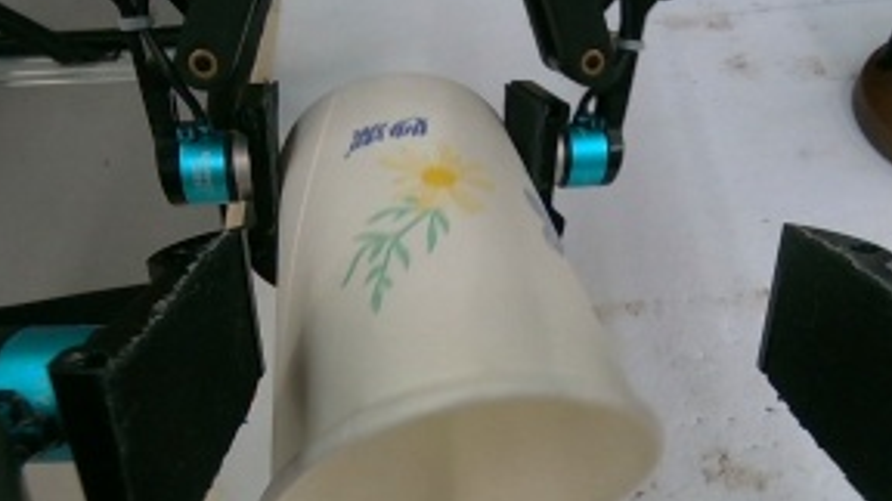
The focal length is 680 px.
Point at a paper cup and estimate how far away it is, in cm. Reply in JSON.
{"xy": [475, 440], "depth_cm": 9.9}
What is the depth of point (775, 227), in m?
0.28
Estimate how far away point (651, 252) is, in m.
0.28
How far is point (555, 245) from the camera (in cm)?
11.7
